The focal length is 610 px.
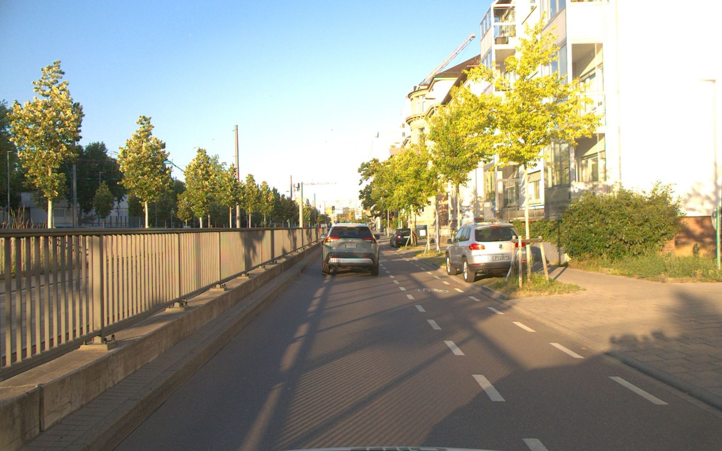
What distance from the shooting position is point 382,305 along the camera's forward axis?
40.0 feet

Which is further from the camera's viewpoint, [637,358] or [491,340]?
[491,340]

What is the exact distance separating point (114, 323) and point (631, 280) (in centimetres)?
1277

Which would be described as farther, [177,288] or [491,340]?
[491,340]

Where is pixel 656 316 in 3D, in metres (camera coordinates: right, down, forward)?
(4.63, 1.45, 9.71)

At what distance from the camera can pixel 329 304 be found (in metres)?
12.2

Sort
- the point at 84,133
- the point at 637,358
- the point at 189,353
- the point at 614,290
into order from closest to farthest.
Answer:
the point at 189,353 < the point at 637,358 < the point at 614,290 < the point at 84,133

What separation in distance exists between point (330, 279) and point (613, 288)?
26.3 ft

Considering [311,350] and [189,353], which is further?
[311,350]

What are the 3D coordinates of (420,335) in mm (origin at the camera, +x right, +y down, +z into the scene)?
(780, 1580, 8852)

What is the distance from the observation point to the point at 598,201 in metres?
18.8

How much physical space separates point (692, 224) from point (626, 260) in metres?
5.61

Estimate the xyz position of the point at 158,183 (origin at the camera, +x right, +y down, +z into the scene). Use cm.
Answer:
(-950, -166, 2768)

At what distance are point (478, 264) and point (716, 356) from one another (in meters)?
10.2

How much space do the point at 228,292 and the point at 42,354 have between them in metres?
5.56

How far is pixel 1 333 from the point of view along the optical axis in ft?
12.3

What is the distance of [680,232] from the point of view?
17.5 m

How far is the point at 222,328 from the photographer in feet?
27.1

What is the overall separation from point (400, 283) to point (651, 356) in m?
10.2

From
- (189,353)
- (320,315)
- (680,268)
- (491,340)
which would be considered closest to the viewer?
(189,353)

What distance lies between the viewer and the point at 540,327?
9883mm

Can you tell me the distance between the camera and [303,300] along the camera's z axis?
41.4ft

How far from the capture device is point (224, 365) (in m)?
6.81
